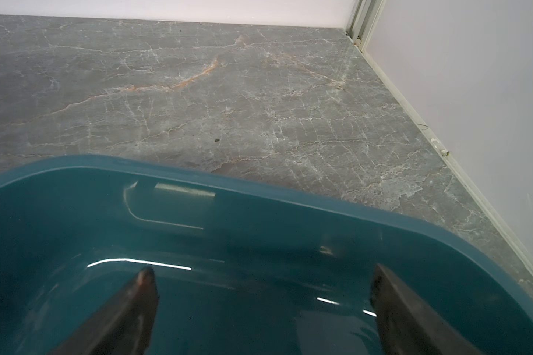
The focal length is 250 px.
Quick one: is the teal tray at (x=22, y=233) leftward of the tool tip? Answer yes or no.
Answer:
Yes.
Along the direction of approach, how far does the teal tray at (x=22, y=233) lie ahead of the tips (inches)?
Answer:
Approximately 1.0 inches.
